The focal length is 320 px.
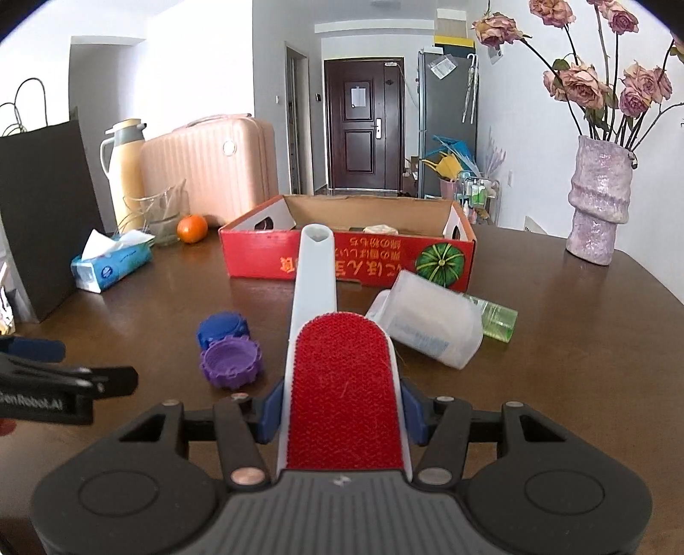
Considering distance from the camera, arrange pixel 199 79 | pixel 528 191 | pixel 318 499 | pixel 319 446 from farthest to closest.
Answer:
pixel 199 79
pixel 528 191
pixel 319 446
pixel 318 499

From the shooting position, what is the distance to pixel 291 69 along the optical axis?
3.051m

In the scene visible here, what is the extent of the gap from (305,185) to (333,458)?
4.239 meters

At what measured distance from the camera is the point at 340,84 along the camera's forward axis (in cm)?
389.3

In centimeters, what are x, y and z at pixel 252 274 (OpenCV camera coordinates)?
(-12.4, -4.7, 42.4)

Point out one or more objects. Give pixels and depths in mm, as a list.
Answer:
- green bottle (496, 318): 285 mm
- red cardboard box (257, 250): 400 mm
- white bottle (428, 331): 249 mm
- white lint brush (338, 367): 132 mm

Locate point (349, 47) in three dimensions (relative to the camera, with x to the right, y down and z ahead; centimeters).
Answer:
(8.6, -383.1, 348.6)

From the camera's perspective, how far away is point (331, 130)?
4.324m

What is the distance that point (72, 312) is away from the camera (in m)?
0.367

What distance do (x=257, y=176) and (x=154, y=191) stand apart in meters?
0.262

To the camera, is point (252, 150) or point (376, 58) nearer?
point (252, 150)

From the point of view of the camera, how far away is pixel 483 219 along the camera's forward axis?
1.982 m

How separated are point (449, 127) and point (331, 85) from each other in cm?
244.4

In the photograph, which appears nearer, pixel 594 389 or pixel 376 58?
pixel 594 389

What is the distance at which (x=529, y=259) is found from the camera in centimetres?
47.8

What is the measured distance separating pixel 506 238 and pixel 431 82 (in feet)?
8.801

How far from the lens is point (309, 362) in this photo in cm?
13.5

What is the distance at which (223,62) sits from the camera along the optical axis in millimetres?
2120
